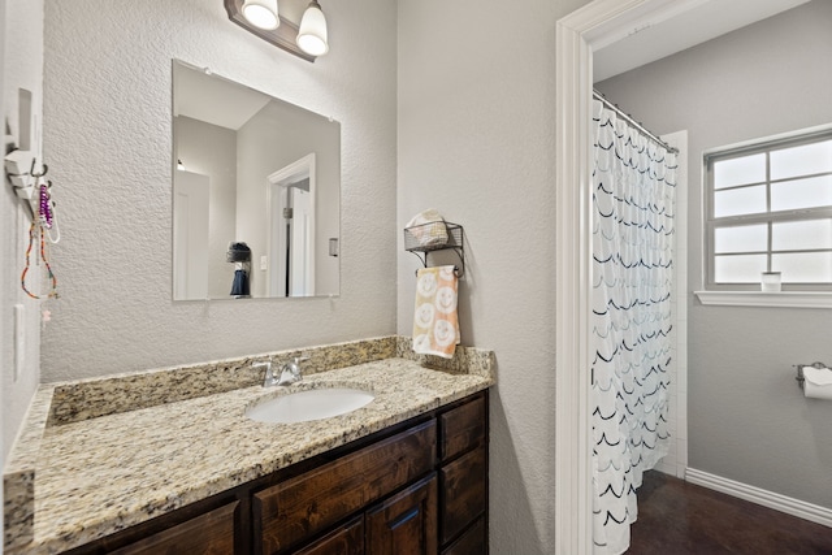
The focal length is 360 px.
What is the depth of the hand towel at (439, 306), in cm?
150.4
